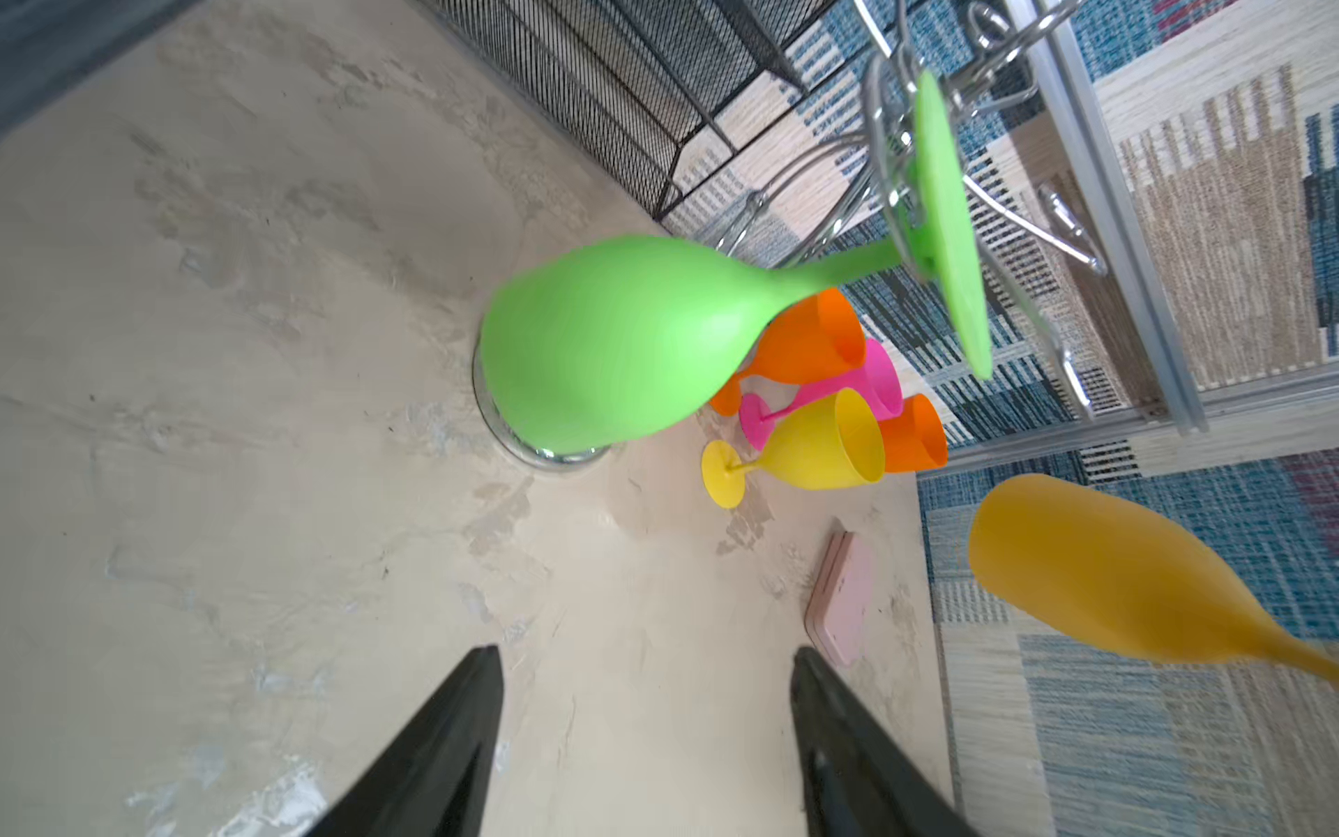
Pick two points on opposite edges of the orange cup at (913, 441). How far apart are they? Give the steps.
Real size ≈ 7.9 cm
Edge pixels: (908, 398), (917, 470)
Size in pixels = √((917 - 908)² + (470 - 398)²) = 73 px
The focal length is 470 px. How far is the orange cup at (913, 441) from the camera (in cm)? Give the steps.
Depth = focal length · real size / size in pixels = 470 · 7.9 / 73 = 50.9 cm
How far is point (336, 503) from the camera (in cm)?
29.4
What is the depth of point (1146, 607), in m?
0.220
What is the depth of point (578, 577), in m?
0.387
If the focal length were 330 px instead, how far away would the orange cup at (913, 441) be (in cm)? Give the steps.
Depth = focal length · real size / size in pixels = 330 · 7.9 / 73 = 35.7 cm
